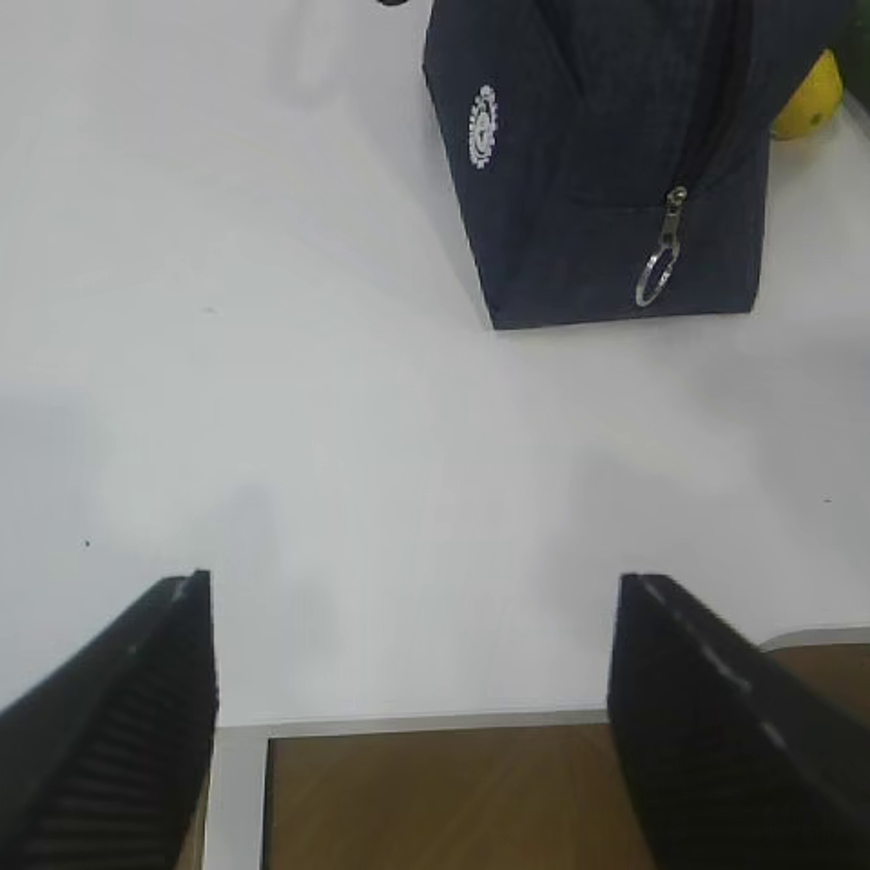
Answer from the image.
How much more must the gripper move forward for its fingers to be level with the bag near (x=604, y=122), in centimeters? 24.4
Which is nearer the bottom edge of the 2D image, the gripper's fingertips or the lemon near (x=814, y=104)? the gripper's fingertips
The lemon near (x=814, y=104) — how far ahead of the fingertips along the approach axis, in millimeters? 389
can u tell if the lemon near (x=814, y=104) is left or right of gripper right
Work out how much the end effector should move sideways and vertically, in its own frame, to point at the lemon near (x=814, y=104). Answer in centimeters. right by 21.1; up by 5.1
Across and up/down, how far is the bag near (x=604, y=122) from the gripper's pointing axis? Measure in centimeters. right by 7.2; up by 5.2
